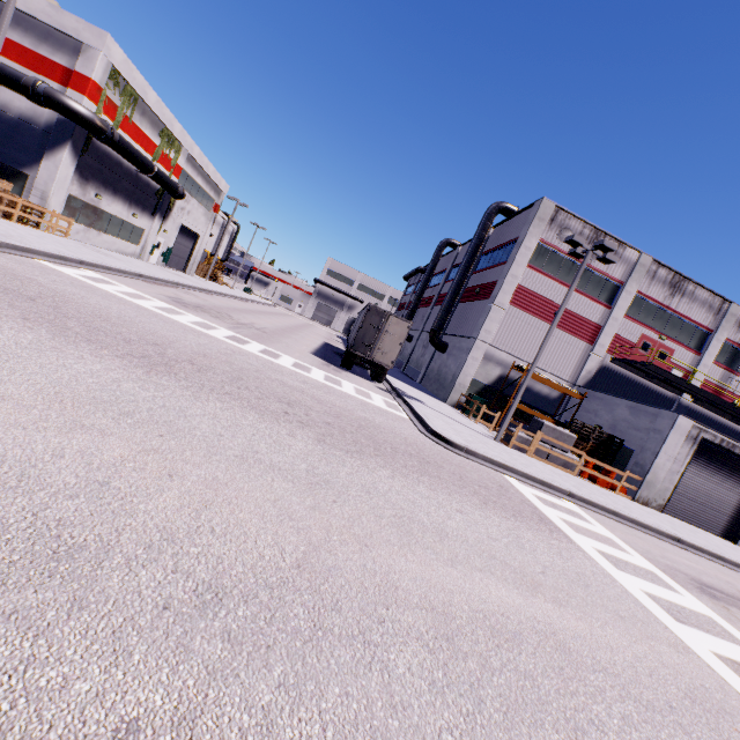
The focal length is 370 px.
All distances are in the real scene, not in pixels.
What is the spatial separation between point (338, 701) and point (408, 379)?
3001 centimetres

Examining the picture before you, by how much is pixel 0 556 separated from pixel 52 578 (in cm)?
38

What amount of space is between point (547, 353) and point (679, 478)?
10.2 meters

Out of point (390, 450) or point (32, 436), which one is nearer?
point (32, 436)

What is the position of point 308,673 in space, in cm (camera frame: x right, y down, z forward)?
(-44, 218, 265)

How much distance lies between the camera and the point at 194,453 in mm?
4910

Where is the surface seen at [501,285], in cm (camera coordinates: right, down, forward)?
(874, -566, 2464)

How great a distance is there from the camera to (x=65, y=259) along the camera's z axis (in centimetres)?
1471

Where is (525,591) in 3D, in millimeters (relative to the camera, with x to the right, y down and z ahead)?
(2203, 3137, 5242)

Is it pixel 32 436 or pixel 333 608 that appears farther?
pixel 32 436

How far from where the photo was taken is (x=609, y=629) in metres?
5.25

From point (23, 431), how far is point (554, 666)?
20.0 feet

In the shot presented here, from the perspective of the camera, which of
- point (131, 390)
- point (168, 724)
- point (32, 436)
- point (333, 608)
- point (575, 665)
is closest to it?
point (168, 724)

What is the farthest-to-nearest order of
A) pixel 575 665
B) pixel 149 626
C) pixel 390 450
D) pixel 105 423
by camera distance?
pixel 390 450 > pixel 105 423 > pixel 575 665 > pixel 149 626

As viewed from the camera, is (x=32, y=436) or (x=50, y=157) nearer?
(x=32, y=436)

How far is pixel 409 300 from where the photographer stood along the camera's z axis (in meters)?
56.1

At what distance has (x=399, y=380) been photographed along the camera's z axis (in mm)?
26922

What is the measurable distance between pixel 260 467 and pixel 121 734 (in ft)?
11.5

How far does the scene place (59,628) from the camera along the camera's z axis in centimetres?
224

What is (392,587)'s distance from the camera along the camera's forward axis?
4012mm

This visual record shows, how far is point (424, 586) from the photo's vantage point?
14.1ft

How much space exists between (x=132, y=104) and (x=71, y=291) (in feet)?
67.8

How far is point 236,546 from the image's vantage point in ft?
11.7
